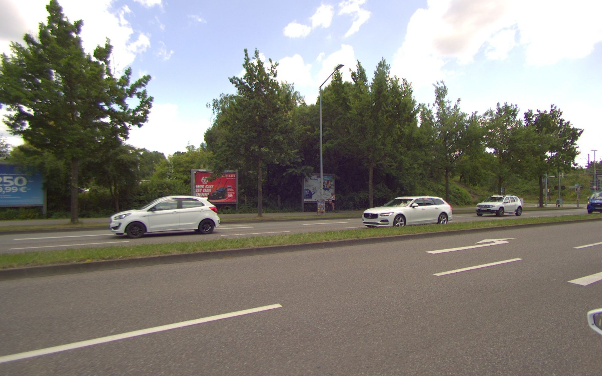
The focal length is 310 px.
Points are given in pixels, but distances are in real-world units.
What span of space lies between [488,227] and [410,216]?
9.78 ft

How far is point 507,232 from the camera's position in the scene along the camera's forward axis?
11.1m

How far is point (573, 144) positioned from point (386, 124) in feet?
103

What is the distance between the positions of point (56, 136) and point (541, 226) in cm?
2298

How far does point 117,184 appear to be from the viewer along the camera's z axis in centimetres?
2355

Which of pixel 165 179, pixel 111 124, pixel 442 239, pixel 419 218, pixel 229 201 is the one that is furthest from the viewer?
pixel 165 179

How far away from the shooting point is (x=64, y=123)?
14.4 m

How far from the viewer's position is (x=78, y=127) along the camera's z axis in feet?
48.5

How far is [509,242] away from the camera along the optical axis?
874 centimetres

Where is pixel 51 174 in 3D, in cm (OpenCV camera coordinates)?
(-1708, -103, 2097)

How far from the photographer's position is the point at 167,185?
2644cm

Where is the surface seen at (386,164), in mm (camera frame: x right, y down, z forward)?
(9077, -2676, 33735)

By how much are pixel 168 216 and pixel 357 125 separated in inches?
712

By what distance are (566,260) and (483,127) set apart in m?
23.8

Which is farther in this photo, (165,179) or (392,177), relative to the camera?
(392,177)

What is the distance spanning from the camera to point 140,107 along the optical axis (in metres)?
17.0

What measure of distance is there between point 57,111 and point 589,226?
2402 centimetres

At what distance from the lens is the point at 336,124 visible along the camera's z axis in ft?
111

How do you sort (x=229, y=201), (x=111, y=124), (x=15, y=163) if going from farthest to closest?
(x=15, y=163)
(x=111, y=124)
(x=229, y=201)

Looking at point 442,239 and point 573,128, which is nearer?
point 442,239

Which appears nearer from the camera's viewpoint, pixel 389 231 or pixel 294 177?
pixel 389 231

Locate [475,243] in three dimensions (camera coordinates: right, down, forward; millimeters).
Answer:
(4787, 1438, 8591)

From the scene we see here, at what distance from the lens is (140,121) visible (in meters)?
17.7
